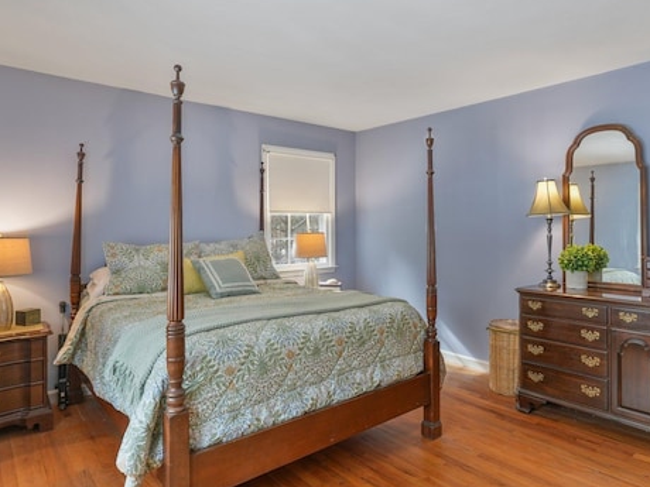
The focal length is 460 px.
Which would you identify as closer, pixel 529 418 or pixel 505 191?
pixel 529 418

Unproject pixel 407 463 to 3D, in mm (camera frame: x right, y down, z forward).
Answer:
(466, 1224, 2535)

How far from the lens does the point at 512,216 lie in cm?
383

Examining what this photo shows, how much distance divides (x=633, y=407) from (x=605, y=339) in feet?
1.36

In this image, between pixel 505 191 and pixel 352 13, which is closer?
pixel 352 13

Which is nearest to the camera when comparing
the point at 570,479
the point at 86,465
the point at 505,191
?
the point at 570,479

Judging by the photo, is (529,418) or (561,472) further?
(529,418)

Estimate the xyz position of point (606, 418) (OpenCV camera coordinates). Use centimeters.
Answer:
(178, 110, 274)

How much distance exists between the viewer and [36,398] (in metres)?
3.18

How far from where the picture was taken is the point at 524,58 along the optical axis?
9.78 ft

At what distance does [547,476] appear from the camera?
233 cm

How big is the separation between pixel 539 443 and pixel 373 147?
3466 mm

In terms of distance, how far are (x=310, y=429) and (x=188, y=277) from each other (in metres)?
1.70

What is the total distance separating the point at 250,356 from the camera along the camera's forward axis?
2.12 m

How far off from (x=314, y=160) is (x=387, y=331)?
283 cm

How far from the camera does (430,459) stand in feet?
8.42

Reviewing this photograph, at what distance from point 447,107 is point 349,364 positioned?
2.84m

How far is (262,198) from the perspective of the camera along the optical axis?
15.2 ft

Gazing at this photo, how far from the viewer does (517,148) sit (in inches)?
148

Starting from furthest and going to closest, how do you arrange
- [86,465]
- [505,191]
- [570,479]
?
[505,191] → [86,465] → [570,479]

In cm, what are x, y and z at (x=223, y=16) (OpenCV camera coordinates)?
(-54, -123, 254)

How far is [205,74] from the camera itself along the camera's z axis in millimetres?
3488

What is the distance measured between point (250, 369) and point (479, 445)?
154 cm
